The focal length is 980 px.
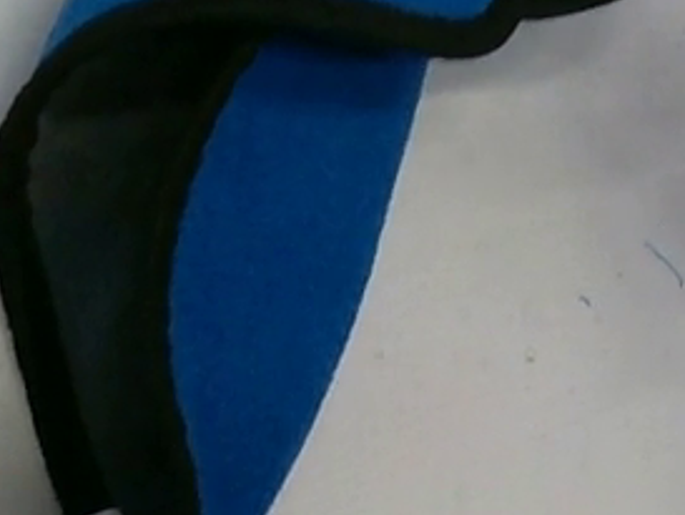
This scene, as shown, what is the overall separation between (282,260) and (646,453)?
6.62 inches

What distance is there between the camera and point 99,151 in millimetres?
210

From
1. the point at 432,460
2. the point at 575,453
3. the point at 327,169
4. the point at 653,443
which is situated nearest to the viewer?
the point at 327,169

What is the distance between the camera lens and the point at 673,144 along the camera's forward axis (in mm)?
344

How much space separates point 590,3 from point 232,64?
103 millimetres

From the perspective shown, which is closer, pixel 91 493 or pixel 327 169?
pixel 91 493

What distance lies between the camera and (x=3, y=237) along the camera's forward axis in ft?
0.643

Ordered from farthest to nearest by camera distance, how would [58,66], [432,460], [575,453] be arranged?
[575,453] > [432,460] > [58,66]

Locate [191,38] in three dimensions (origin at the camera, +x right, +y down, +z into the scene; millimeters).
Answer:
(-32, -45, 214)

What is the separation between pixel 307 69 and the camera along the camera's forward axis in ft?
0.702

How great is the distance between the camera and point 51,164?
0.203m

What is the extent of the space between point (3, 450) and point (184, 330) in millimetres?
47

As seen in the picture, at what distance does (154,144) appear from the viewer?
0.710 ft

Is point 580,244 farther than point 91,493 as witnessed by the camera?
Yes

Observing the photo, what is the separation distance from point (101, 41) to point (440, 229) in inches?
4.60

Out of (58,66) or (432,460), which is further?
(432,460)

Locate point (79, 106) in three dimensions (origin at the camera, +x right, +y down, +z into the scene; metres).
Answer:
(-0.054, -0.030, 0.207)

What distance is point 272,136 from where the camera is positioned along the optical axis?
20.7cm

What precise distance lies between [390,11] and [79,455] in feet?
0.358

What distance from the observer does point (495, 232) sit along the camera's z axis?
285 mm

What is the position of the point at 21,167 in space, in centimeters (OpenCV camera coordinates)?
(-6.4, -1.8, 19.8)

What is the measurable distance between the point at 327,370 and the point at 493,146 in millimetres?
104

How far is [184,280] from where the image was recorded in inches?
7.25
